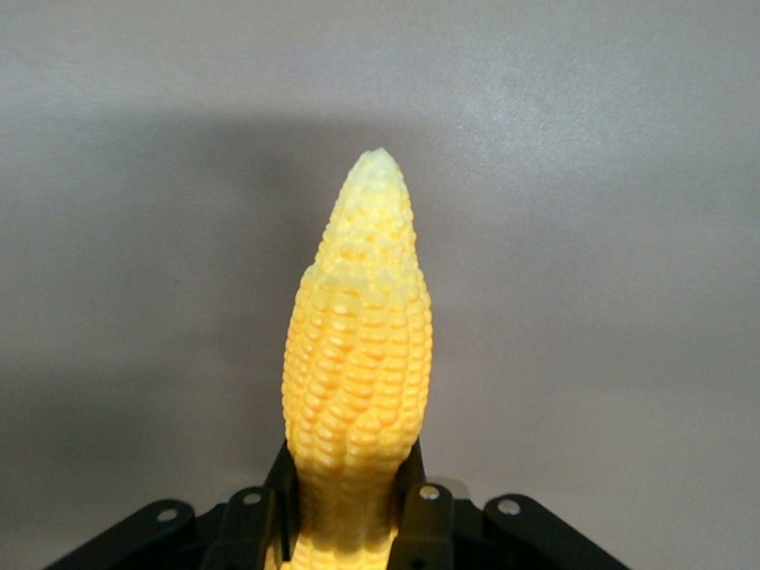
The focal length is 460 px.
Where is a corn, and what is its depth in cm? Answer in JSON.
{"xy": [360, 333], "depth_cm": 11.9}
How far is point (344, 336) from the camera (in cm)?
11.9
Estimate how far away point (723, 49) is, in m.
0.204
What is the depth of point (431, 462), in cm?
27.9
